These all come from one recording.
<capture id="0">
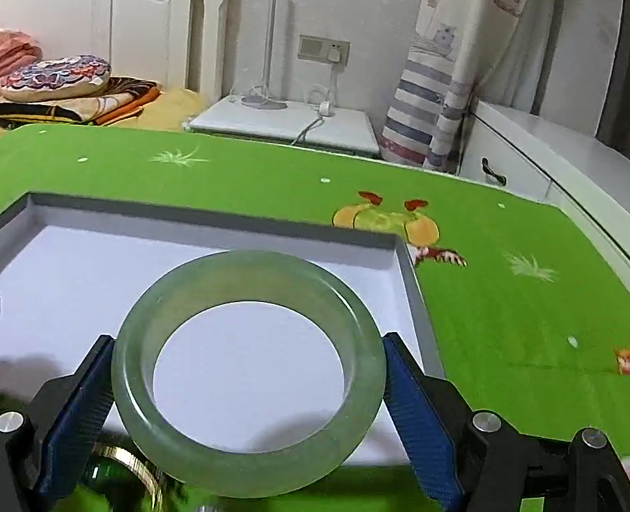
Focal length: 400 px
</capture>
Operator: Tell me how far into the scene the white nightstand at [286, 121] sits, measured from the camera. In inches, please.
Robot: 44.0 inches
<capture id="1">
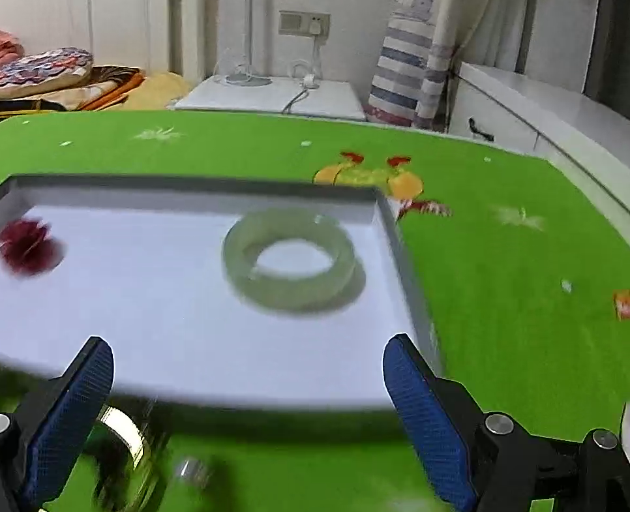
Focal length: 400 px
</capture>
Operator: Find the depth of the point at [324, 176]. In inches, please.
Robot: 13.8 inches
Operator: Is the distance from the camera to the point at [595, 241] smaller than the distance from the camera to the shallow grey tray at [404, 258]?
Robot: no
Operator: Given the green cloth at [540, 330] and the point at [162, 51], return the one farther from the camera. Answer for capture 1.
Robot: the point at [162, 51]
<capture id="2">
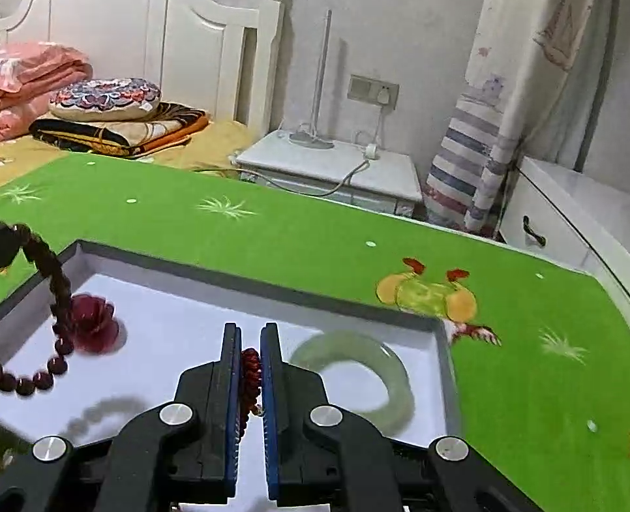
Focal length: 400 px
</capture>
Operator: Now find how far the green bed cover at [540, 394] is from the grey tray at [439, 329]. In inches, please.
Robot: 4.2 inches
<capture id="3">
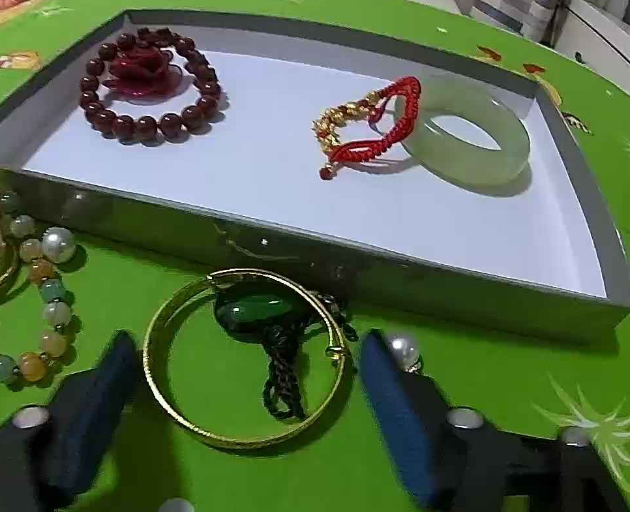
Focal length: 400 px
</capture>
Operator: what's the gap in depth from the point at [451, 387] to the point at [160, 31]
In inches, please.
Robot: 2.4 inches
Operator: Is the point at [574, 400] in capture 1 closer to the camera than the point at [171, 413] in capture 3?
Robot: no
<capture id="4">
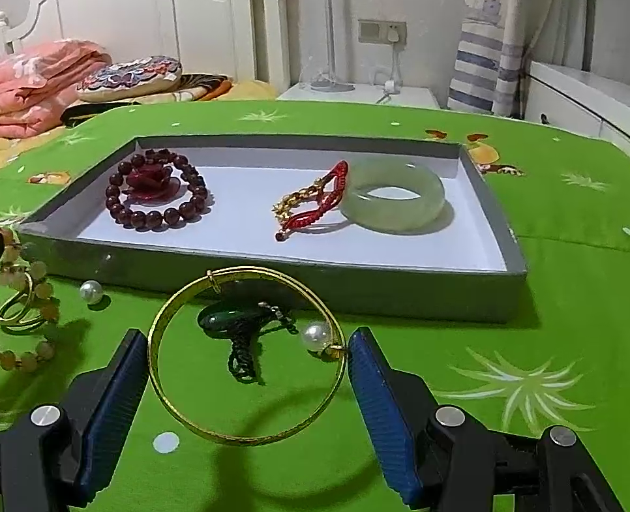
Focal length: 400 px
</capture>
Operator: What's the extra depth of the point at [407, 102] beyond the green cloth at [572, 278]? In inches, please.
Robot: 36.4 inches
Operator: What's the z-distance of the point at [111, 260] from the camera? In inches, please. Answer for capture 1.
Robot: 8.9 inches
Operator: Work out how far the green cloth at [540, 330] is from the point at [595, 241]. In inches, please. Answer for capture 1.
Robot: 6.7 inches
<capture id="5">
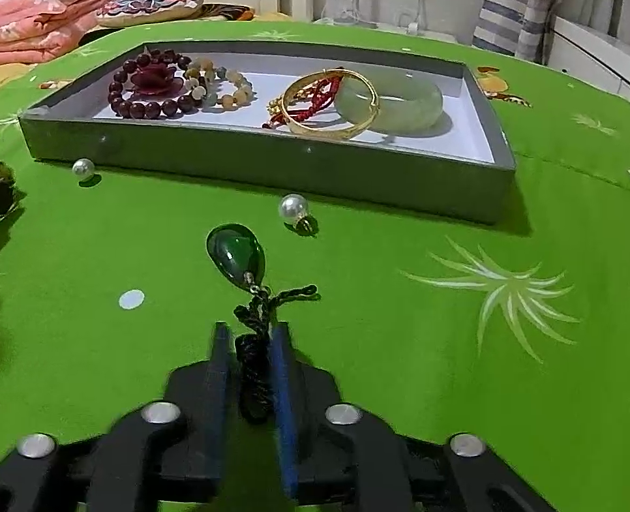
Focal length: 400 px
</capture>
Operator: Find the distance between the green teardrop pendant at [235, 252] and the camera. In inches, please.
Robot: 6.0 inches
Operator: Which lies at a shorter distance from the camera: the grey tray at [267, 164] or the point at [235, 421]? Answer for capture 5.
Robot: the point at [235, 421]
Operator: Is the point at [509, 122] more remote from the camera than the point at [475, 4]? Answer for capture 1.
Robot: no
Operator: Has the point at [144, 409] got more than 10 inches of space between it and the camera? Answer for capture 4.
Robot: no
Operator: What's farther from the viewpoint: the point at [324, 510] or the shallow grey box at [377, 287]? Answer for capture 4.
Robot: the shallow grey box at [377, 287]
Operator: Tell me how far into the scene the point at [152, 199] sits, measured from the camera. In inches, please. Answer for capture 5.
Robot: 7.3 inches
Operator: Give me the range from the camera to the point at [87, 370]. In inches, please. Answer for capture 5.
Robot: 4.6 inches
